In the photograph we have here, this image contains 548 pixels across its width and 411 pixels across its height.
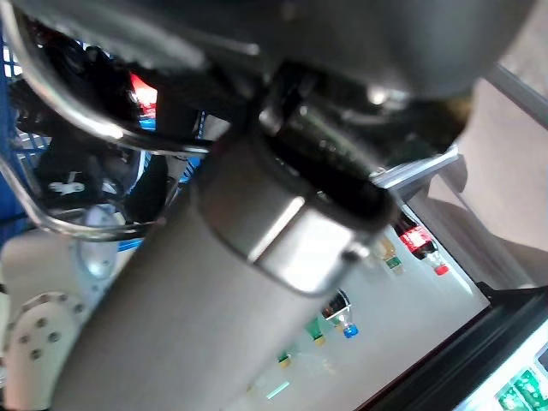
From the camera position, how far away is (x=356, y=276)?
0.768 meters

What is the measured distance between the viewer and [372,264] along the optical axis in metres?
0.791

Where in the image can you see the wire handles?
(78,119)

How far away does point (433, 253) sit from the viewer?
578 mm
